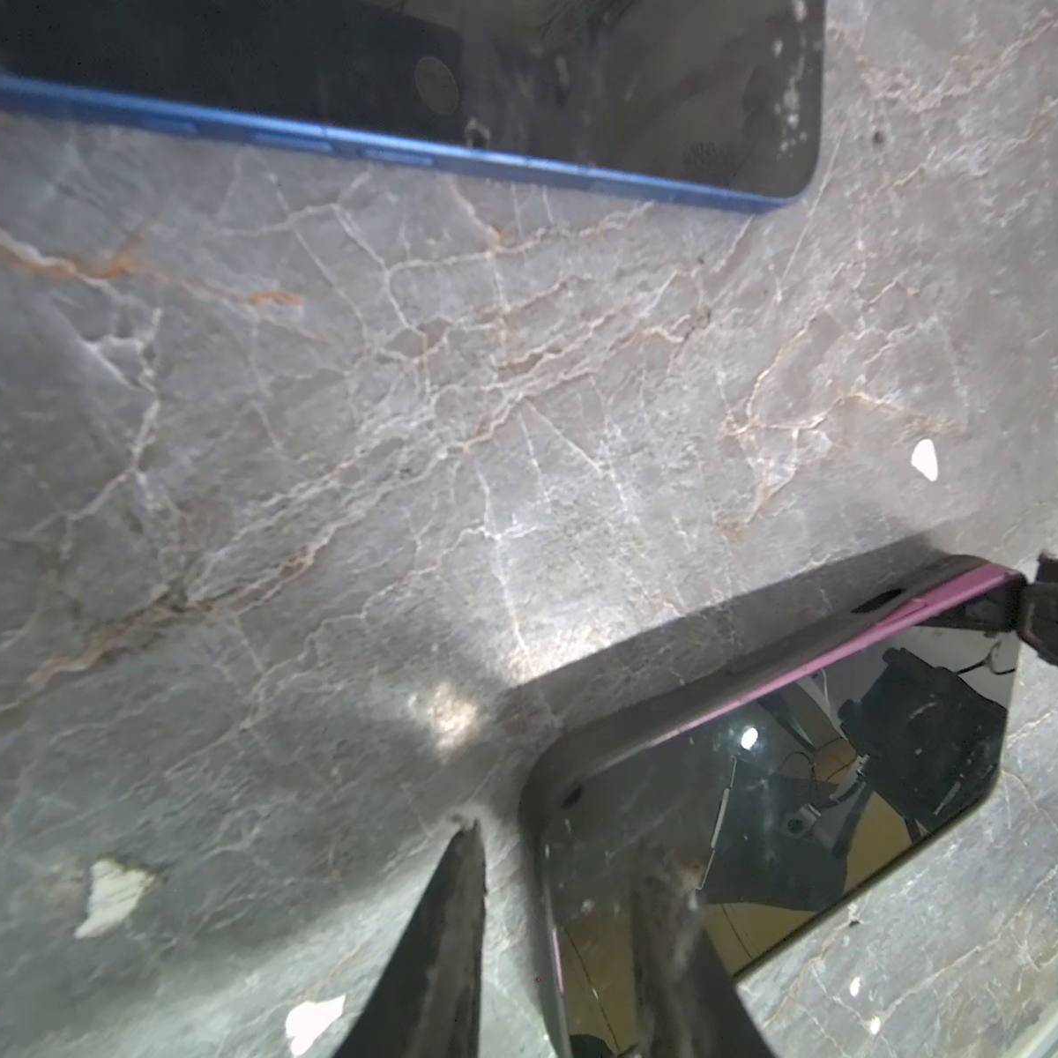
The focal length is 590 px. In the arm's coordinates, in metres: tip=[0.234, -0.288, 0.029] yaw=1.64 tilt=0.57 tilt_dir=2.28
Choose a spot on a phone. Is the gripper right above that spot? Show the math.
Phone: at (659, 100)
Spot straight below the gripper: (523, 820)
Offset right in the image ~ 0.027 m
Offset up in the image ~ 0.116 m
Image right, in the arm's axes = (cos(yaw), sin(yaw)) = (cos(1.64), sin(1.64)) = (-0.069, 0.998)
Image up, in the arm's axes = (-sin(yaw), cos(yaw)) = (-0.998, -0.069)
Move = offset right * image right + offset up * image up = 0.027 * (-0.069, 0.998) + 0.116 * (-0.998, -0.069) = (-0.118, 0.019) m
Target = tip + move = (0.234, -0.288) + (-0.118, 0.019) = (0.116, -0.269) m
Length of the move = sqrt((-0.118)**2 + 0.019**2) = 0.120 m
Lined up (within 0.02 m)? 0.120 >= 0.02, so no
